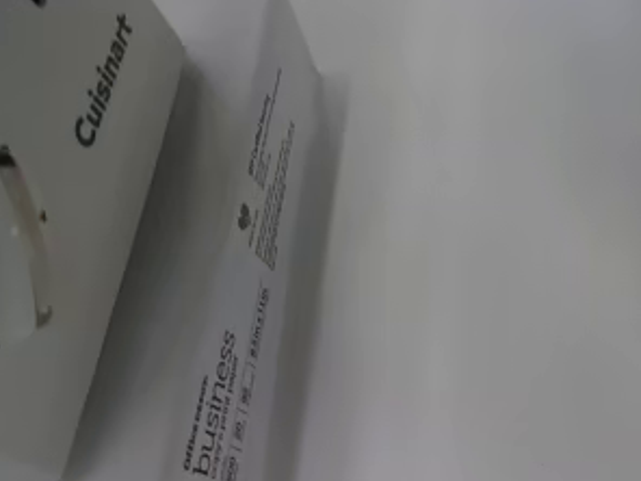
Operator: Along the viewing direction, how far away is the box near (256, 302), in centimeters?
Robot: 21.5
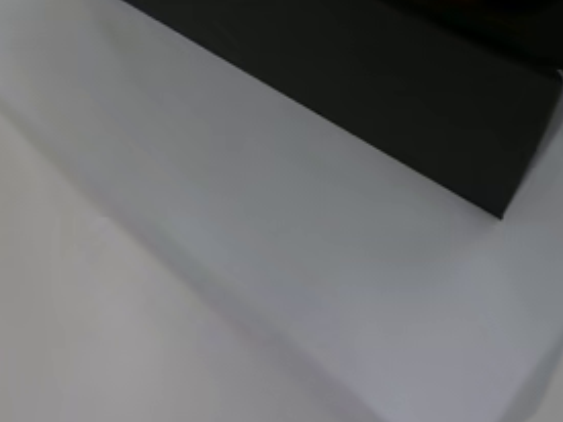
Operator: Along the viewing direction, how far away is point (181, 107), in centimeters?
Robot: 33.6
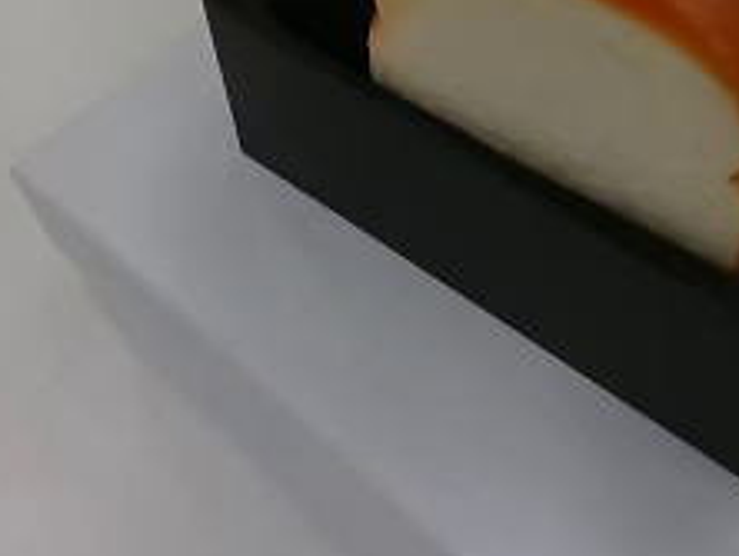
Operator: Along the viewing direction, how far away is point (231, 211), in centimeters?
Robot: 32.9
